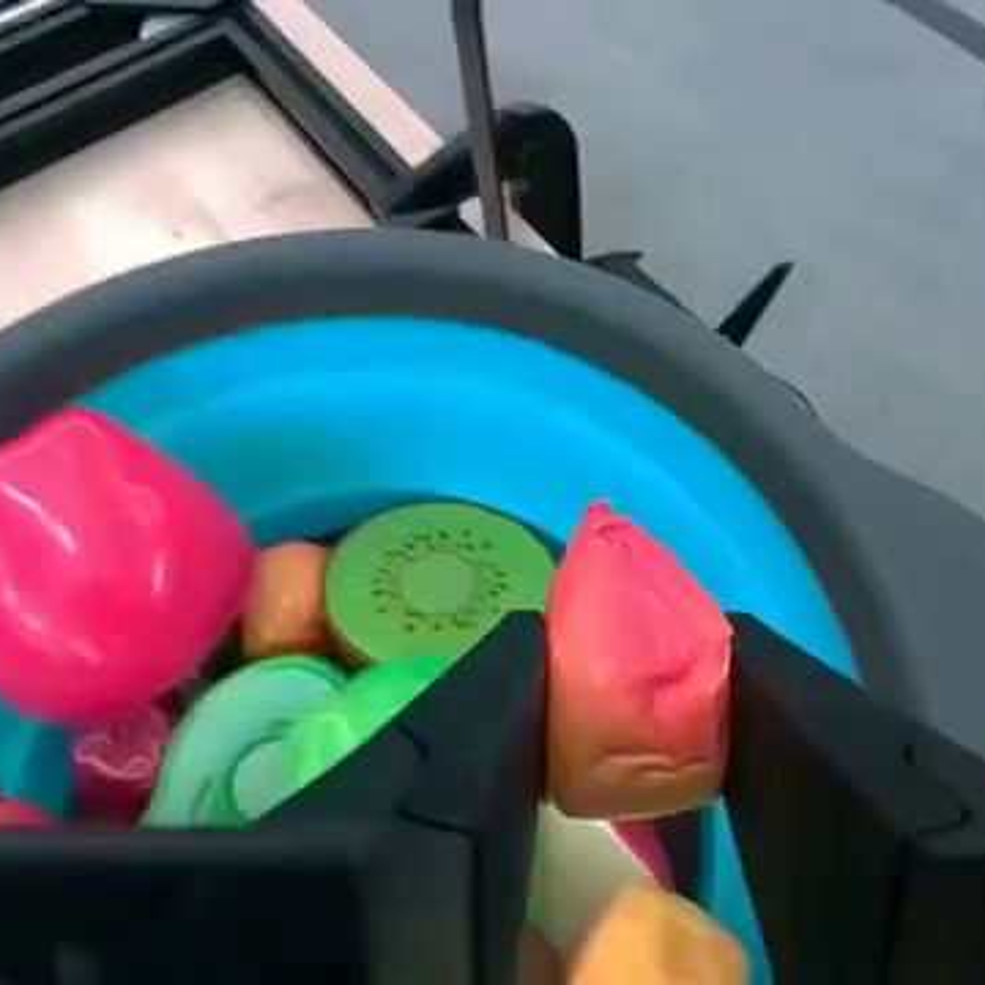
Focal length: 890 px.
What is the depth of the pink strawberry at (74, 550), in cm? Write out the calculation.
Real span ~ 5.4 cm
Edge pixels: (0, 444), (171, 689)
Span in pixels = sqrt((171 - 0)**2 + (689 - 444)**2) = 299 px
Distance from the camera = focal length * real span / span in pixels = 890 * 5.4 / 299 = 16.1 cm
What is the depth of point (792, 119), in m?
1.59
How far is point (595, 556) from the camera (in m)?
0.10
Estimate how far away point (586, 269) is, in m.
0.17
